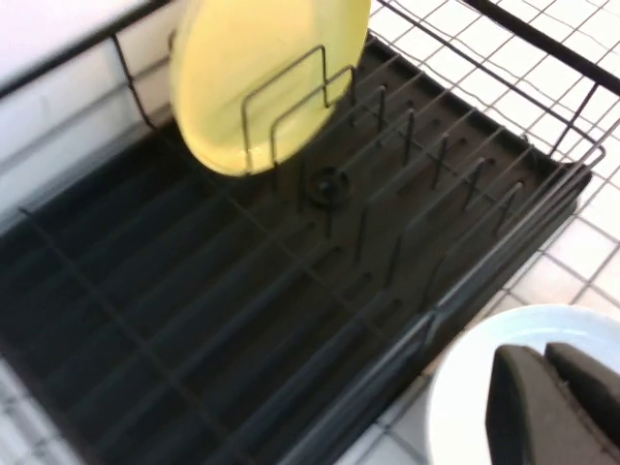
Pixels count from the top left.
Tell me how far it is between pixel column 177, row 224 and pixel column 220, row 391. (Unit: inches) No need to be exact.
5 in
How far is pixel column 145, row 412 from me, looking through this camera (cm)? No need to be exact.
39 cm
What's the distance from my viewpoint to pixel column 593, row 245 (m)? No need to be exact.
0.45 m
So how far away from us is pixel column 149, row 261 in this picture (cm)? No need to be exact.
45 cm
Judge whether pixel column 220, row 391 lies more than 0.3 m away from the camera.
yes
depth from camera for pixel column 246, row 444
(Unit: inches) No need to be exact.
15 in
